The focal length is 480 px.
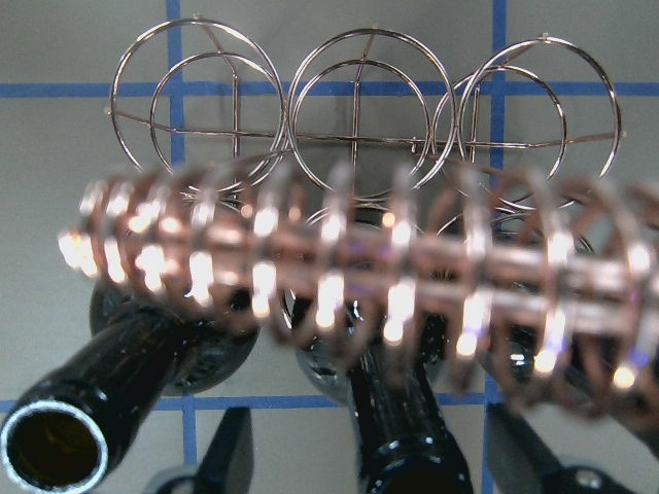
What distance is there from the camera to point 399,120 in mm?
350

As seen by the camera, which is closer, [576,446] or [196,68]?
[196,68]

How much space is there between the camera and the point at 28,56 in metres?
0.338

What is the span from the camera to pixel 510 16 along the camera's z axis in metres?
0.344

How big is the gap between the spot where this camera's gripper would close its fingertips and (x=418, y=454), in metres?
0.046

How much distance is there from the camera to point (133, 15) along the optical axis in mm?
337

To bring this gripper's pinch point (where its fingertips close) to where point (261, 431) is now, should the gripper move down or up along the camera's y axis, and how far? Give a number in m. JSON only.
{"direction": "down", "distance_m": 0.088}

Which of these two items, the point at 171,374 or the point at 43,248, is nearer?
the point at 171,374

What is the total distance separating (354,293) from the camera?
155 millimetres

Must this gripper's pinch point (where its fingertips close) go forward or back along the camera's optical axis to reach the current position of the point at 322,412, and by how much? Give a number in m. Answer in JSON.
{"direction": "forward", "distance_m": 0.214}

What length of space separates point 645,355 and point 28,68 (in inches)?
15.84

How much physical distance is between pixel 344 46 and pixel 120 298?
24.7 cm

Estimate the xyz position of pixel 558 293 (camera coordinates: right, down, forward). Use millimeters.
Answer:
(65, 15, 138)

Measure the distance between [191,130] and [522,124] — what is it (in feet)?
0.800

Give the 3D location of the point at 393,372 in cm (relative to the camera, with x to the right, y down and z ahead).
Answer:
(1.9, 4.2, 15.7)

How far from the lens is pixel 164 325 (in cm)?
15.6

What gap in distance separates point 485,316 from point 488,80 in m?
0.251

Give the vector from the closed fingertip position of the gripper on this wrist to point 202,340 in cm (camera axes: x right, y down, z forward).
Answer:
(-6.1, -2.3, 2.1)

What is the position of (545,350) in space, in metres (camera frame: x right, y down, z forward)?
(0.072, 0.037, 0.163)

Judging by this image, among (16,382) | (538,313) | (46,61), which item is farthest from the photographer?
(16,382)

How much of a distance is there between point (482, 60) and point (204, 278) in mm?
281

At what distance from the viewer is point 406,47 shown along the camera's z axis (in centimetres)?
34.5

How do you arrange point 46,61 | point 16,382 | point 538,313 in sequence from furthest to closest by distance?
point 16,382 > point 46,61 > point 538,313

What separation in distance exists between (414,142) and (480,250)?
0.215 m

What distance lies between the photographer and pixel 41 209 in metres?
0.350

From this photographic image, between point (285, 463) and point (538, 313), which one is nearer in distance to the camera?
point (538, 313)

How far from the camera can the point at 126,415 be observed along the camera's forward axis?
0.114m
